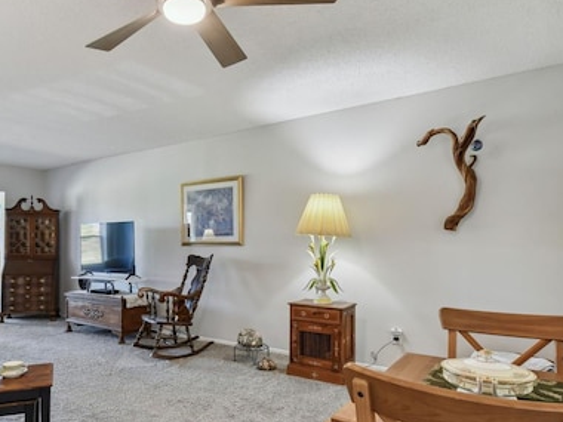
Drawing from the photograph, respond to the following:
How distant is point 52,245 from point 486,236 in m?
5.93

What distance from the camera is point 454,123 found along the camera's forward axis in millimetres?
3724

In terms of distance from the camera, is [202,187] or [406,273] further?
[202,187]

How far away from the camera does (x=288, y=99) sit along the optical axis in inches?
152

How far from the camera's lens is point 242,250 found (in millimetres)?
4643

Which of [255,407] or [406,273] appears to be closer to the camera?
[255,407]

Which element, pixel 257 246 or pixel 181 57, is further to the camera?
pixel 257 246

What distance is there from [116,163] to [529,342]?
534 centimetres

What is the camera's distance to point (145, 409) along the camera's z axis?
8.68ft

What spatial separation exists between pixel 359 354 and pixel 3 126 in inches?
177

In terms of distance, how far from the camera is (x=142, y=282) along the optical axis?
211 inches

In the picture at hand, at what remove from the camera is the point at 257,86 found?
353cm

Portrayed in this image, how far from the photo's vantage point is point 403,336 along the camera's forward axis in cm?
372

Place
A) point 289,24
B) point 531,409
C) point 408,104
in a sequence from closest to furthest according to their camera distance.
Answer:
point 531,409, point 289,24, point 408,104

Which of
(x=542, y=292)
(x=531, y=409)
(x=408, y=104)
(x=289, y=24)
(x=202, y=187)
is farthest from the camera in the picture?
(x=202, y=187)

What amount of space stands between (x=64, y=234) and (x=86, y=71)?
4222mm

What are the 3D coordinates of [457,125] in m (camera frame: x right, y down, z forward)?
(1.43, -0.70, 3.71)

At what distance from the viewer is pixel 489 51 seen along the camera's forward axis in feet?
10.3

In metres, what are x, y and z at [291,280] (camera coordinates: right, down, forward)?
(0.08, 0.75, 4.31)

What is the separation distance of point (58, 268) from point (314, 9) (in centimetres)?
588

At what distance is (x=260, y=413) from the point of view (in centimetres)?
268

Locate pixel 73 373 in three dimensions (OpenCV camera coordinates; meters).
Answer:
(-1.88, 1.47, 3.31)

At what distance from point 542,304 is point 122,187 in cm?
507
